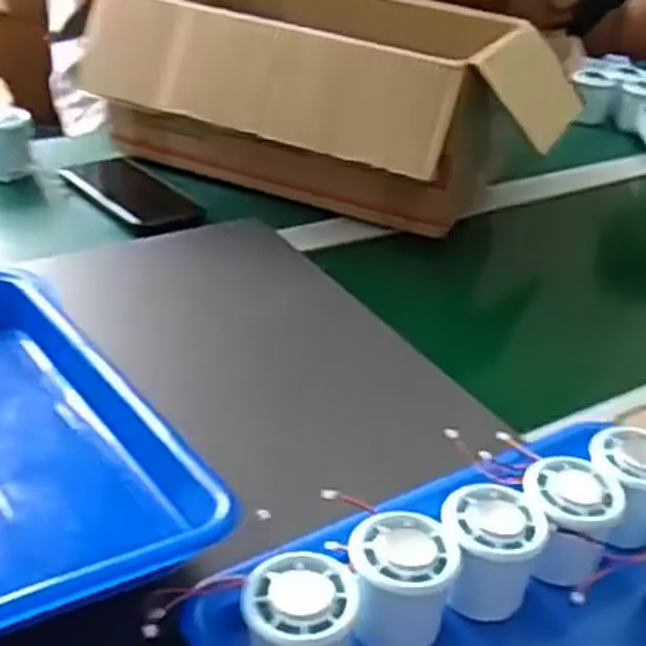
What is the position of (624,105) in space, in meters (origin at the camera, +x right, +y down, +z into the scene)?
(0.403, -0.291, 1.227)

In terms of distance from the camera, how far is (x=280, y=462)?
0.796 metres

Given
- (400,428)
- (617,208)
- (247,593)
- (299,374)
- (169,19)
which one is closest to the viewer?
(247,593)

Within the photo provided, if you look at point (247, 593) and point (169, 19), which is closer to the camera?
point (247, 593)

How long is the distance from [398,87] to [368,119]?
1.54 inches

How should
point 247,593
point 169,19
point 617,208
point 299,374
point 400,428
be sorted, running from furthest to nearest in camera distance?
point 617,208, point 169,19, point 299,374, point 400,428, point 247,593

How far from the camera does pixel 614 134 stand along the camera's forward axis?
124.9cm

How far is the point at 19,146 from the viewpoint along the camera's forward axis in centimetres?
97.0

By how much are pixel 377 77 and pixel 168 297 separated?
277mm

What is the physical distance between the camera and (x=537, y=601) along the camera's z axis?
1.739 ft

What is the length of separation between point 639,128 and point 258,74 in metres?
0.571

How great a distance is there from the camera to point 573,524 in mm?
513

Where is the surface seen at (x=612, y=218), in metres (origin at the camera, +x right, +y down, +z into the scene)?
(0.614, -0.221, 1.941)

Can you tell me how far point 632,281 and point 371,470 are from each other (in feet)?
4.725

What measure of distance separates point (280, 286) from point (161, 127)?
31.0 cm

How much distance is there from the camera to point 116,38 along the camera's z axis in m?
0.932

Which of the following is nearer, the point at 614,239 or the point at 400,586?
the point at 400,586

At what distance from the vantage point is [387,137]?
846 mm

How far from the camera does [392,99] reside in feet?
2.776

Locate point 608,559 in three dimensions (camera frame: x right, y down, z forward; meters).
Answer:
(0.172, 0.143, 0.546)

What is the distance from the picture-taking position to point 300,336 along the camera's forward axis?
799 millimetres

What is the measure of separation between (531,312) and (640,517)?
5.068ft

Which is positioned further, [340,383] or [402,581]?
[340,383]
